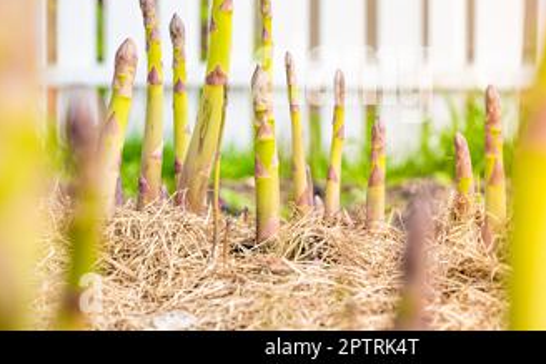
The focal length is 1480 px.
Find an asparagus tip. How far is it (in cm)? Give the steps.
Pixel: (80, 125)
Endpoints: (77, 98), (82, 147)
Span in pixels = sqrt((82 - 77)^2 + (147 - 98)^2) = 49 px
True span ≈ 2.1 cm
Depth = focal length * true span / span in pixels = 1480 * 2.1 / 49 = 63.4 cm
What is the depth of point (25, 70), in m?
0.582
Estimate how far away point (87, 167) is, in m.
0.671
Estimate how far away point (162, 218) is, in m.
1.286
